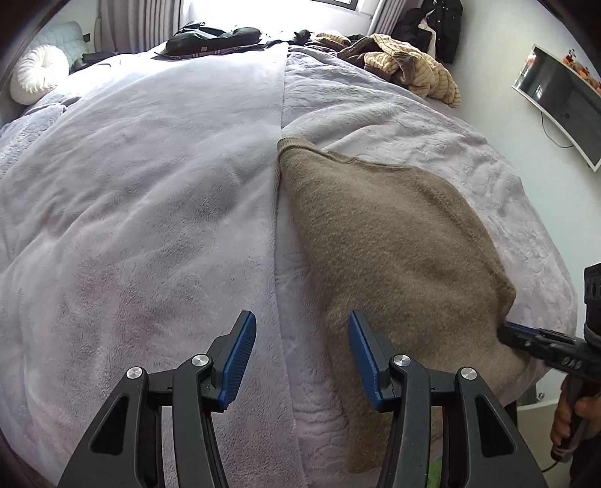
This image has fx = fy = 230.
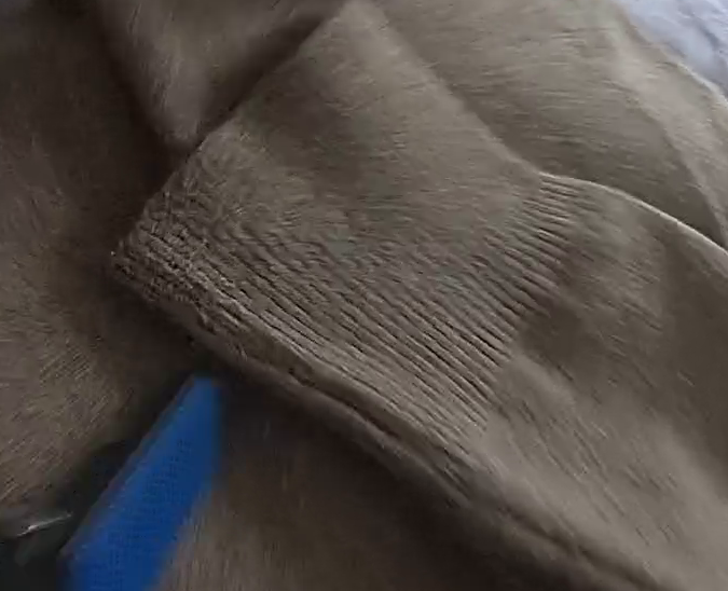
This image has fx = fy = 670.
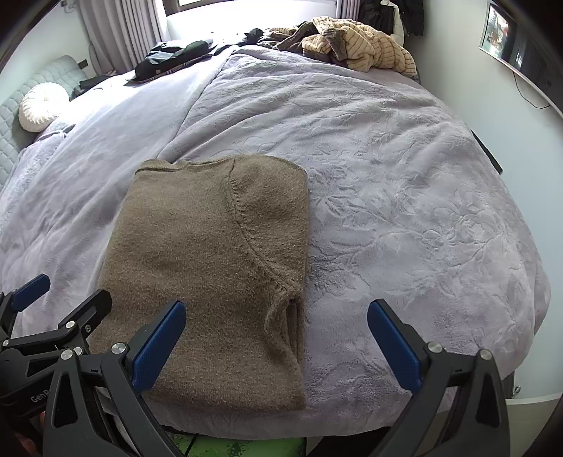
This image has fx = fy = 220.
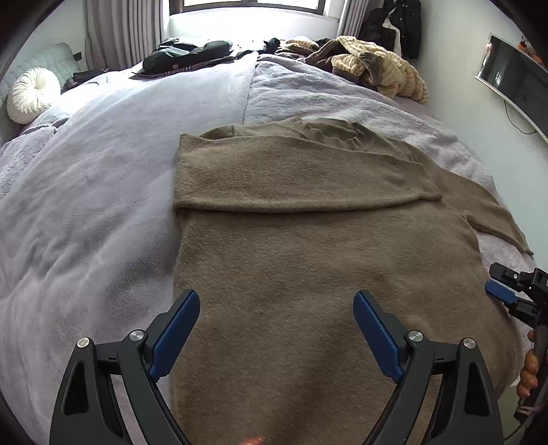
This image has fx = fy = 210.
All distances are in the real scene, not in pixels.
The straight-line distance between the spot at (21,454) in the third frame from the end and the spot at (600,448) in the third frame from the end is 11.0 centimeters.
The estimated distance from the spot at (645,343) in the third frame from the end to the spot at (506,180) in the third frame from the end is 5.0 centimeters.
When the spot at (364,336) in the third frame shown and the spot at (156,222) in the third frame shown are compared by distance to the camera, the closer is the spot at (364,336) in the third frame shown.
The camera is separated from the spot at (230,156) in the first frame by 23.0 centimeters.
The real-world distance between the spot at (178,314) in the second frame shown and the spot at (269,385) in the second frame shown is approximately 1.9 centimeters.
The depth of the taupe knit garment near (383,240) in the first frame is 15.0 centimeters.
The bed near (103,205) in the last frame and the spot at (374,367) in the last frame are 32.5 centimeters apart.
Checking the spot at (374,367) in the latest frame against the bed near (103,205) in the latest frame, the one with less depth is the spot at (374,367) in the latest frame.
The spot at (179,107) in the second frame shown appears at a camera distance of 12.0 centimeters.
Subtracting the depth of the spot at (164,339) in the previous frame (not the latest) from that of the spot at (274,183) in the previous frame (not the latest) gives 12.6 centimeters.
